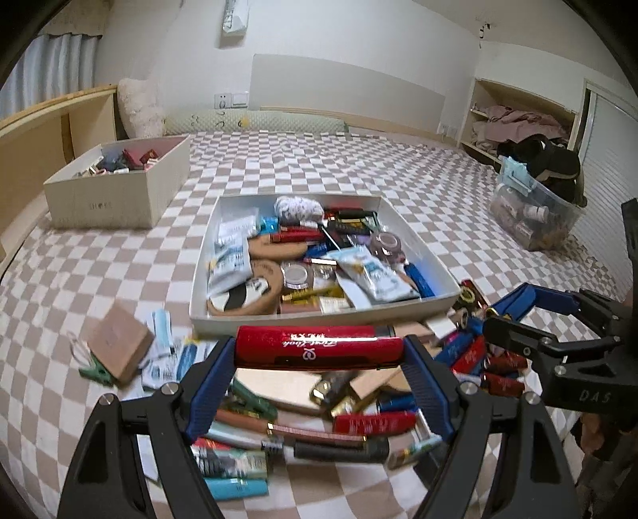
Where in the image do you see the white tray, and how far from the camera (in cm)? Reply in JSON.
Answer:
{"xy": [319, 317], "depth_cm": 22.8}

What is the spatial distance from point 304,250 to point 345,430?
0.23 metres

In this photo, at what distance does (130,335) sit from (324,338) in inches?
8.05

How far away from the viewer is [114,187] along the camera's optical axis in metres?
0.30

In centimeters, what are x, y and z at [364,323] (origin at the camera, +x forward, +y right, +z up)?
(25.2, 5.0, -5.2)

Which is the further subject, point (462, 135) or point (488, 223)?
point (462, 135)

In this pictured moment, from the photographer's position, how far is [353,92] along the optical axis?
104.4cm

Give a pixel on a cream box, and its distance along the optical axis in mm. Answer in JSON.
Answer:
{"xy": [116, 196], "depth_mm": 314}

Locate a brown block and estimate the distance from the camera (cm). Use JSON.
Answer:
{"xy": [120, 345], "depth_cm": 17.6}

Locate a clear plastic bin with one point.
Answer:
(534, 216)

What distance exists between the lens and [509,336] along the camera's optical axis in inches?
4.29

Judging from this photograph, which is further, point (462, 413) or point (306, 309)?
point (306, 309)

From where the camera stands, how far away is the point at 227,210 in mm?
406

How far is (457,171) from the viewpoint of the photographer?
92.0cm

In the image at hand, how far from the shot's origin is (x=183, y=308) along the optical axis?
0.858ft

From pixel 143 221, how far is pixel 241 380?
0.36 metres

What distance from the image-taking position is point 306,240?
0.36m

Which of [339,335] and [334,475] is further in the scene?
[334,475]

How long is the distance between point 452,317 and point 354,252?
0.16 metres

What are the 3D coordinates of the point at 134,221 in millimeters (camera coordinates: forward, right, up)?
(358, -340, 98)

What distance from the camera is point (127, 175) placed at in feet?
0.98

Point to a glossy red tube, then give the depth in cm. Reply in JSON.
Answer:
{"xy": [319, 346], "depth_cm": 10.9}
